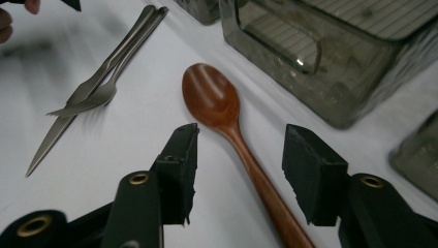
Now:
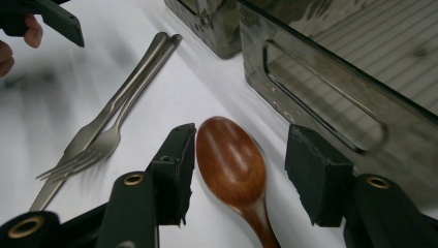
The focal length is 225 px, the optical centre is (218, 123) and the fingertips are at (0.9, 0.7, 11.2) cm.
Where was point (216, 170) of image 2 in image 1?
[199, 105]
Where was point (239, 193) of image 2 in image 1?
[218, 119]
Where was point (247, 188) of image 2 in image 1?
[224, 115]
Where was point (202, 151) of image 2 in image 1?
[188, 91]
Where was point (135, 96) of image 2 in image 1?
[128, 56]
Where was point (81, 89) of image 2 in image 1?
[77, 54]
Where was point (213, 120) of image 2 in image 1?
[196, 66]
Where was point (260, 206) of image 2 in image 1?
[235, 125]
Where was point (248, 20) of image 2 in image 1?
out of view
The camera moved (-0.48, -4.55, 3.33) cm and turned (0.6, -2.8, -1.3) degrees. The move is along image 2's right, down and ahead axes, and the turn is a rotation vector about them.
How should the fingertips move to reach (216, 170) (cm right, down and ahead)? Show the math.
Same point in image 1: (199, 105)
Lens distortion: small
With the camera's turn undone = (199, 105) rotated by (-0.6, 2.8, 1.3) degrees = (210, 107)
Shift in y = 107 − 170 = -63 px
Pixels from centre = 107 − 123 = -16 px
Depth = (focal length × move down − pixels from centre × move ahead) ÷ shift = (225 × (-4.55) − (-16) × 3.33) ÷ (-63) = (-1023.75 − (-53.28)) ÷ (-63) = -970.47 ÷ (-63) = 15.4 cm
Right of the camera = (x − centre x) × depth ÷ focal length = (216 − 218) × 15.4 ÷ 225 = -0.1 cm
Down from the camera = (y − centre y) × depth ÷ focal length = (170 − 123) × 15.4 ÷ 225 = 3.2 cm
Offset = (right, down, depth) − fingertips = (-0.1, 3.2, 15.4) − (0.9, 0.7, 11.2) = (-1.0, 2.5, 4.2) cm
If I closed now, would that point be between the fingertips? no
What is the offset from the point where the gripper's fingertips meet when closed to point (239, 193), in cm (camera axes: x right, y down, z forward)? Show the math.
Same point in image 1: (218, 119)
Lens distortion: small
With the camera's turn undone = (218, 119) rotated by (-0.6, 2.8, 1.3) degrees = (229, 121)
Shift in y = 121 − 193 = -72 px
Pixels from centre = 121 − 123 = -2 px
Depth = (focal length × move down − pixels from centre × move ahead) ÷ shift = (225 × (-4.55) − (-2) × 3.33) ÷ (-72) = (-1023.75 − (-6.66)) ÷ (-72) = -1017.09 ÷ (-72) = 14.1 cm
Right of the camera = (x − centre x) × depth ÷ focal length = (239 − 218) × 14.1 ÷ 225 = 1.3 cm
Down from the camera = (y − centre y) × depth ÷ focal length = (193 − 123) × 14.1 ÷ 225 = 4.4 cm
Offset = (right, down, depth) − fingertips = (1.3, 4.4, 14.1) − (0.9, 0.7, 11.2) = (0.4, 3.7, 2.9) cm
If I closed now, would that point be between the fingertips? no
